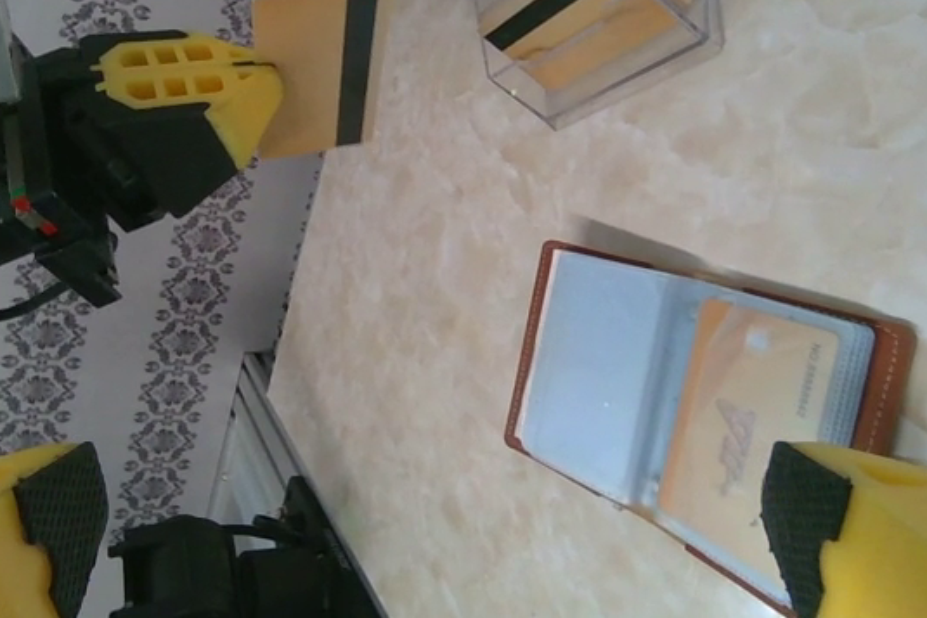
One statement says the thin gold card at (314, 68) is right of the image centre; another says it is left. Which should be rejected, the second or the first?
the first
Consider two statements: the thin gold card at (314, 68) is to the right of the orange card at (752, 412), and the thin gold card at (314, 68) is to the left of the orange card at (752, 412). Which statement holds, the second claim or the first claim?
the second claim
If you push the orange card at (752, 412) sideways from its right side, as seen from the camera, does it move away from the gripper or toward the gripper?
toward the gripper
